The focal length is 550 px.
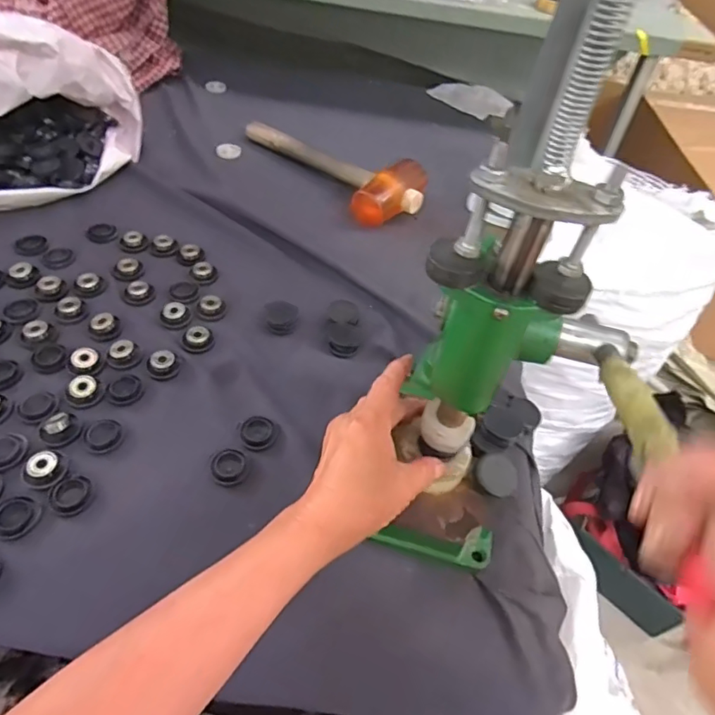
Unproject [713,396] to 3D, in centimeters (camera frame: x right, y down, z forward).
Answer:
(69.8, 7.4, 110.6)

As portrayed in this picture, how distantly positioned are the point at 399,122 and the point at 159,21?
0.457 m

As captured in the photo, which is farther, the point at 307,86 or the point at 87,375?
the point at 307,86

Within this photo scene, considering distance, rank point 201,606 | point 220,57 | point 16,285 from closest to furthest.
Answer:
point 201,606 → point 16,285 → point 220,57

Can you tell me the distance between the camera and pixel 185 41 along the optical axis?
90.9 cm

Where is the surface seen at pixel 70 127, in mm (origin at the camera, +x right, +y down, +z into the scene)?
(-381, -306, 698)

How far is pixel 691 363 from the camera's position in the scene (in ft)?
3.833

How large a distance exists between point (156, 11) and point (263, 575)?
89.4 cm

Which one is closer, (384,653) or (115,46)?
(384,653)

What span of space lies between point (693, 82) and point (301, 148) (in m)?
1.493

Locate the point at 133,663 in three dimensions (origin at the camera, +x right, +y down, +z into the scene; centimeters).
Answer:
(-11.9, 16.1, 29.9)

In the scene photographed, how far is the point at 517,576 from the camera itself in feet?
1.447

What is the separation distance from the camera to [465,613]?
1.378 feet

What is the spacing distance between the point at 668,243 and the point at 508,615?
569 mm

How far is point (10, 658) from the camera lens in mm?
414

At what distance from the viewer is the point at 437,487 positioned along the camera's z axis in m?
0.451

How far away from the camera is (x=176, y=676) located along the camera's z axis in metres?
0.306

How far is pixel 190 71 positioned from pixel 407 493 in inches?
34.81

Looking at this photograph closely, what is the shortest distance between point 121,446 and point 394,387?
24.1 cm

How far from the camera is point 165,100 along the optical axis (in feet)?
2.865

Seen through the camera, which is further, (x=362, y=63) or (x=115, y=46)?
(x=362, y=63)

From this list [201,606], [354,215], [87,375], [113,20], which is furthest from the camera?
[113,20]

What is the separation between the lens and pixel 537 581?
444 mm
